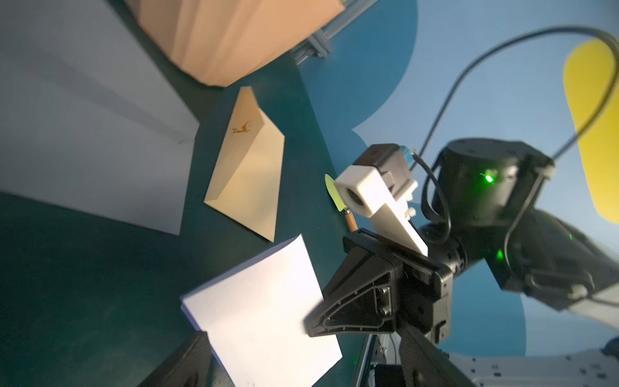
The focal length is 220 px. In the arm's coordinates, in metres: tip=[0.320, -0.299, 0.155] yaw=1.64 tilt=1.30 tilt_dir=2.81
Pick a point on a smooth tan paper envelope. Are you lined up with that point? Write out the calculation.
Smooth tan paper envelope: at (243, 186)
Where the gripper would land if lowered straight down: (150, 347)
Gap right in the image ≈ 0.048 m
Gap up in the image ≈ 0.179 m
Image right, in the arm's axes = (cos(yaw), sin(yaw)) = (cos(1.64), sin(1.64)) = (-0.069, 0.998)
Image up, in the arm's axes = (-sin(yaw), cos(yaw)) = (-0.998, -0.069)
Move = gap right × image right + gap up × image up = 0.048 × (-0.069, 0.998) + 0.179 × (-0.998, -0.069) = (-0.182, 0.036) m
Goal = tip + move = (0.320, -0.299) + (-0.182, 0.036) = (0.138, -0.263) m
Length of the move = √((-0.182)² + 0.036²) = 0.186 m
Lined up (within 0.02 m)? 0.186 ≥ 0.02, so no
